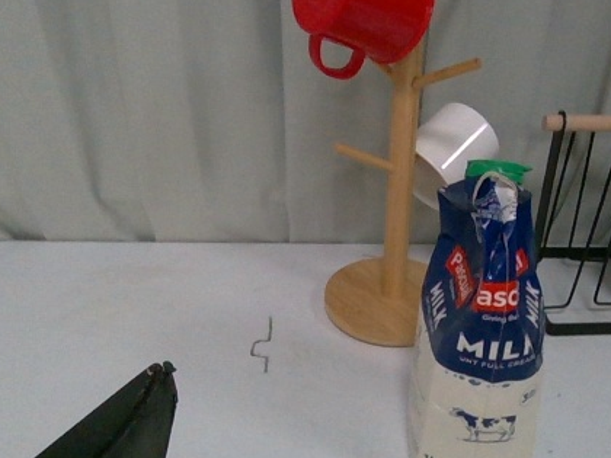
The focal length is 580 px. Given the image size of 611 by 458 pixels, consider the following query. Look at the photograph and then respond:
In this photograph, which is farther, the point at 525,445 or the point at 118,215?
the point at 118,215

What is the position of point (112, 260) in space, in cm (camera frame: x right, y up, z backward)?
(-19.8, -3.3, -61.4)

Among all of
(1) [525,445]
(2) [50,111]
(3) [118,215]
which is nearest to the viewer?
(1) [525,445]

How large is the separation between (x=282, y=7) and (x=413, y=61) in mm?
131

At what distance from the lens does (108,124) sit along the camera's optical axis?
555 mm

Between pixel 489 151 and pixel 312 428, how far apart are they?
10.41 inches

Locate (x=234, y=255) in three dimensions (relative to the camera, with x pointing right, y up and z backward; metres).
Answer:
(-0.073, -0.028, -0.616)

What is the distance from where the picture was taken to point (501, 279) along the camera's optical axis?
0.885ft

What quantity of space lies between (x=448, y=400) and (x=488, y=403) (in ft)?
0.07

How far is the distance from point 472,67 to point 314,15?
108 mm

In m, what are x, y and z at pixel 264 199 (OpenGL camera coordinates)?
(-0.041, 0.029, -0.595)

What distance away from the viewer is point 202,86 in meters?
0.52

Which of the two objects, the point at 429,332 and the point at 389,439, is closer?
the point at 429,332

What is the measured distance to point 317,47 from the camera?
390 millimetres

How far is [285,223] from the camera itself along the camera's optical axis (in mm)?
614

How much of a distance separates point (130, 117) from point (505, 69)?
0.34 metres

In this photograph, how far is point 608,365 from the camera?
0.46 metres

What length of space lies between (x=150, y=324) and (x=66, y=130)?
19.4 centimetres

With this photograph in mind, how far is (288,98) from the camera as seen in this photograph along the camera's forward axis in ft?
1.70

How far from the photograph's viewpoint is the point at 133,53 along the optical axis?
0.50 meters

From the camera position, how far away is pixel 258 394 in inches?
17.50

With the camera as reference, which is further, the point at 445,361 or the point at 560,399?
the point at 560,399

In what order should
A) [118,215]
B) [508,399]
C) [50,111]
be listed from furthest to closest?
[118,215], [50,111], [508,399]
